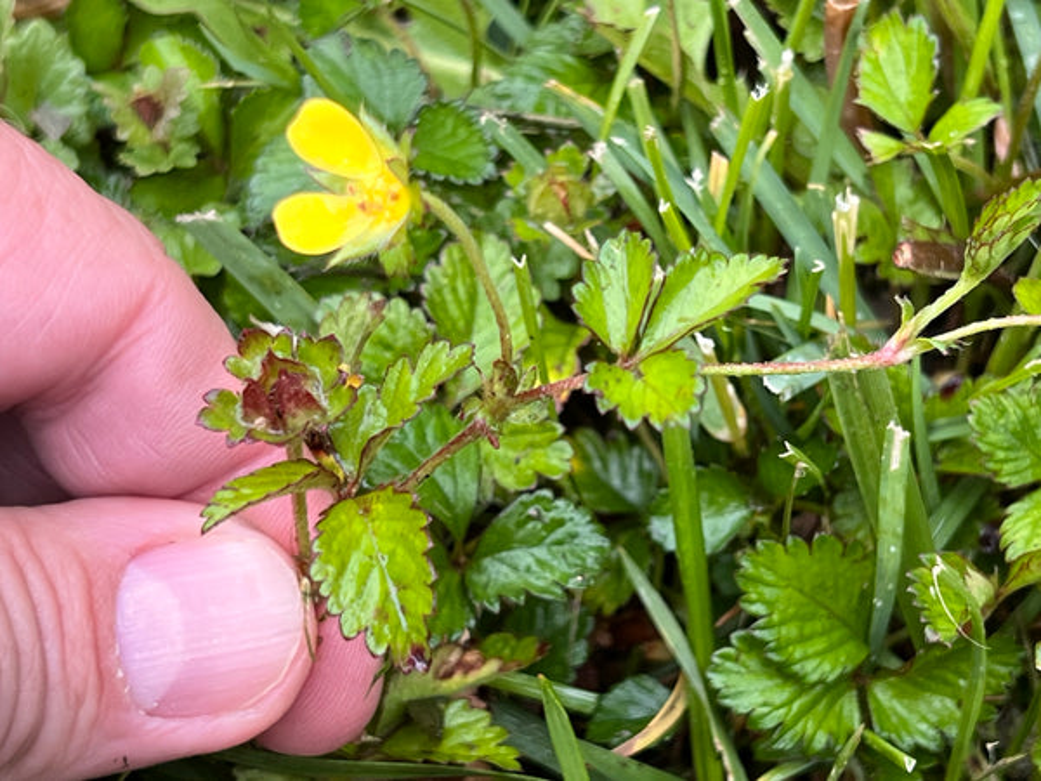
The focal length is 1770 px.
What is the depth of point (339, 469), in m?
0.15
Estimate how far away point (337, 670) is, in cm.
17.4
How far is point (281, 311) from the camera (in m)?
0.18
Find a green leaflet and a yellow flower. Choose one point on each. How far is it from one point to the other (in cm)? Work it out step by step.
Green leaflet: at (377, 571), depth ≈ 14.4 cm
Yellow flower: at (347, 184), depth ≈ 15.8 cm
Difference across the image ≈ 3.3 cm
Depth difference = 15.8 - 14.4 = 1.4 cm
Straight-line distance = sqrt(difference across the image^2 + depth difference^2) = sqrt(3.3^2 + 1.4^2) = 3.6 cm
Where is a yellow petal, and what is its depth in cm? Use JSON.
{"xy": [333, 139], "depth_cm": 15.7}
